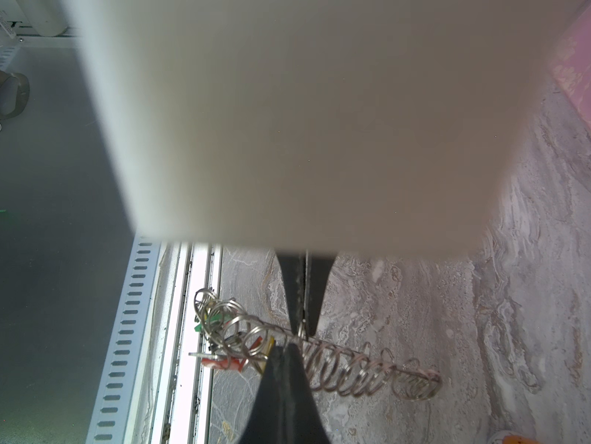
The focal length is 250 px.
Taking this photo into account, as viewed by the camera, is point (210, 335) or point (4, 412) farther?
point (4, 412)

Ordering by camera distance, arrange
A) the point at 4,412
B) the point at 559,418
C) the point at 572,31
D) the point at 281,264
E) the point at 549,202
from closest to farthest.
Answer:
1. the point at 281,264
2. the point at 4,412
3. the point at 559,418
4. the point at 549,202
5. the point at 572,31

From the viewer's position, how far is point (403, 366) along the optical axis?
0.32 metres

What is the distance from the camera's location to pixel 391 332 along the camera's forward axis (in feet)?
1.11

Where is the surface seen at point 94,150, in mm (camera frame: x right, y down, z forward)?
(-347, -116, 409)

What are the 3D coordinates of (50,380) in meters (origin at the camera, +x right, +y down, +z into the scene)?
(-0.287, 0.173, 0.281)

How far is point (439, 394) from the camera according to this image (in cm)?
31.6

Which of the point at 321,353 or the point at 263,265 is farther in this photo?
the point at 263,265

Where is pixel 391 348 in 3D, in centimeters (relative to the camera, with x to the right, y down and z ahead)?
(12.2, 15.1, 33.0)

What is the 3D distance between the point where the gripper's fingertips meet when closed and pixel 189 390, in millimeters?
268

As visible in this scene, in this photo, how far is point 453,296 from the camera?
0.36 meters

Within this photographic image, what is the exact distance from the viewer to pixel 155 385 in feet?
0.95

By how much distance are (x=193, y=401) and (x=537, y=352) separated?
0.44 metres

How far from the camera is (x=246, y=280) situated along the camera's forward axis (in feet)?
1.14

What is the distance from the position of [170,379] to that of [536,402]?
44.1 cm

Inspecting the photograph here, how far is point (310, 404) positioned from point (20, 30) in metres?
0.88

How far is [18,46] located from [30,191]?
377 mm

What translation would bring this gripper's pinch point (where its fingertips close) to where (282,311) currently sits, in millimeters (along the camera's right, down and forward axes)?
(-12, 63, 240)

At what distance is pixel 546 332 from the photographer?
35.6 centimetres

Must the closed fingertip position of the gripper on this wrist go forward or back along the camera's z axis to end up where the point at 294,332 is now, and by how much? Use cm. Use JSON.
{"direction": "forward", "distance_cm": 2.0}

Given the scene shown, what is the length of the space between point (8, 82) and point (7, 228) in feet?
1.02

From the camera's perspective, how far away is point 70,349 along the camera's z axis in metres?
0.29

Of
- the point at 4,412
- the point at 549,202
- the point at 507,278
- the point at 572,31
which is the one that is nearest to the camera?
the point at 4,412

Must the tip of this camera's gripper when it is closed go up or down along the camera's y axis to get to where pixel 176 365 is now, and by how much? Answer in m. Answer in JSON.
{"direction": "down", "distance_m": 0.116}

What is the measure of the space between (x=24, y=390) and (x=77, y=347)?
61 millimetres

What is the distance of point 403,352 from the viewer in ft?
1.08
